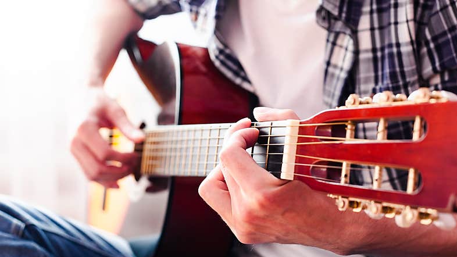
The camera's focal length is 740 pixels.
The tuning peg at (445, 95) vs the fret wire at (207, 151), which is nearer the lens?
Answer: tuning peg
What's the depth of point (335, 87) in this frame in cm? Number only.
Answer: 91.7
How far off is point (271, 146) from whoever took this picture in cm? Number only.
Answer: 72.9
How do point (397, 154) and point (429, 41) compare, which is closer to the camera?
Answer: point (397, 154)
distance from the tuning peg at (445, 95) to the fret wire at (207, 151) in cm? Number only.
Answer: 34.8
